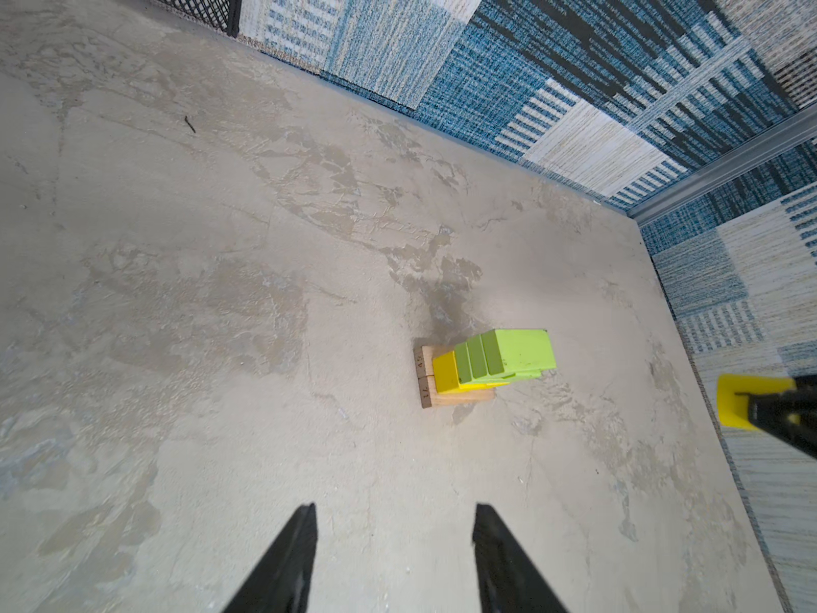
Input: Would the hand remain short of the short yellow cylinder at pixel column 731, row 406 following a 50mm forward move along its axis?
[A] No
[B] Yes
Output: B
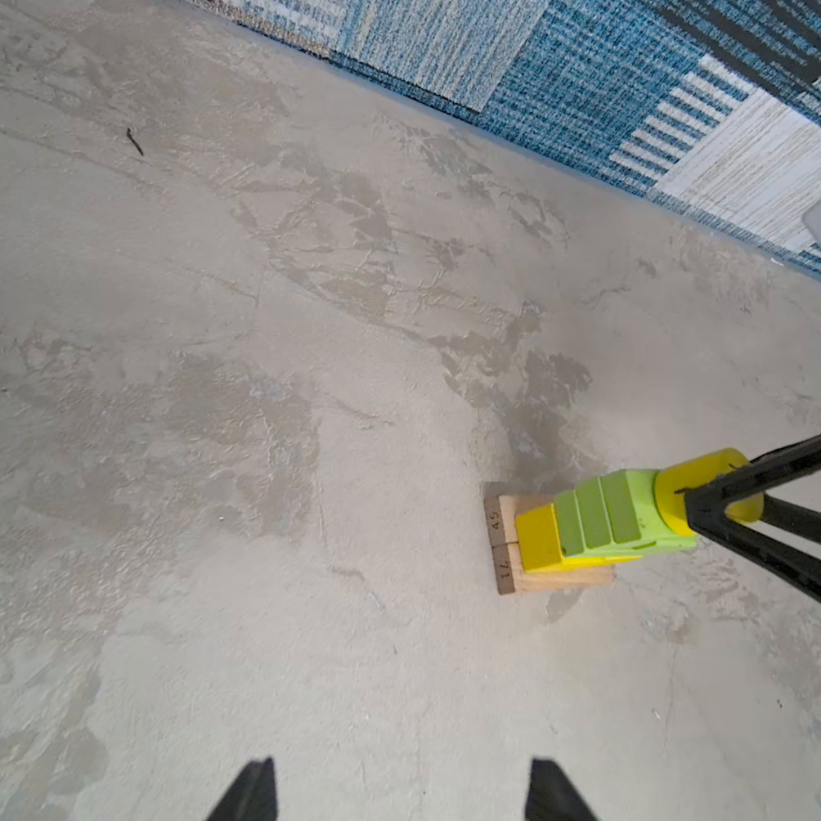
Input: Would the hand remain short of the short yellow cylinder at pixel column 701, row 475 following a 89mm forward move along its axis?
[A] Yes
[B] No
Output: A
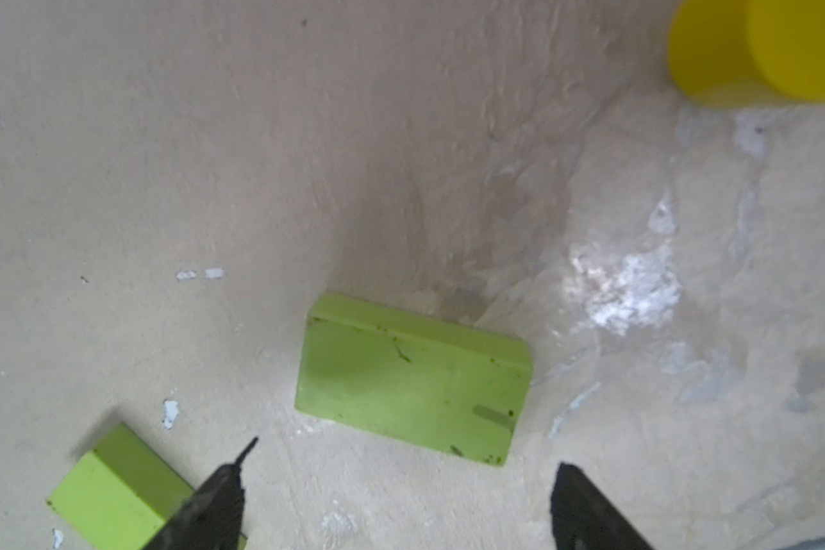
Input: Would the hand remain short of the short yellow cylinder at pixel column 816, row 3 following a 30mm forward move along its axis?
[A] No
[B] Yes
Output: A
